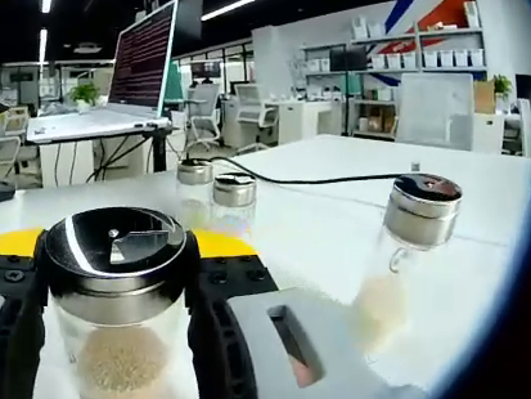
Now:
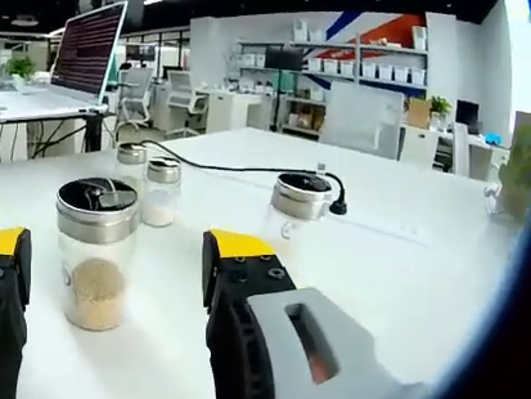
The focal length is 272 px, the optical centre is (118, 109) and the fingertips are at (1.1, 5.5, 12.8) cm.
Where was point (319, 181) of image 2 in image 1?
[447, 185]
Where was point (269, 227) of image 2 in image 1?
[378, 258]
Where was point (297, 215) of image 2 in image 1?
[420, 239]
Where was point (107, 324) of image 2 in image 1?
out of view
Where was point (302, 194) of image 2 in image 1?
[430, 207]
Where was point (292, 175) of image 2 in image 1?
[403, 177]
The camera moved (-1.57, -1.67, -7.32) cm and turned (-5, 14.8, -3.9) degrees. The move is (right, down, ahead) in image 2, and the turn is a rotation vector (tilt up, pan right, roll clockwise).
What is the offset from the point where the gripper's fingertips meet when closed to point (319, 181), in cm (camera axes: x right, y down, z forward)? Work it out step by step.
Same point in image 1: (447, 185)
Lens distortion: too large to triangulate
Estimated depth ≈ 18.2 cm
Right of the camera ≈ 17.5 cm
Down from the camera ≈ 6.2 cm
From the fingertips = (right, down, depth) - fingertips = (17.5, 6.2, 18.2) - (1.1, 5.5, 12.8) = (16.4, 0.7, 5.4) cm
Is that point where the fingertips would close? no
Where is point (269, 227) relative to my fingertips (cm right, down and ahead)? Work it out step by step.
Same point in image 1: (378, 258)
Lens distortion: too large to triangulate
Estimated depth ≈ 19.6 cm
Right of the camera ≈ 13.2 cm
Down from the camera ≈ 10.3 cm
From the fingertips = (right, down, depth) - fingertips = (13.2, 10.3, 19.6) - (1.1, 5.5, 12.8) = (12.1, 4.8, 6.8) cm
Is that point where the fingertips would close? no
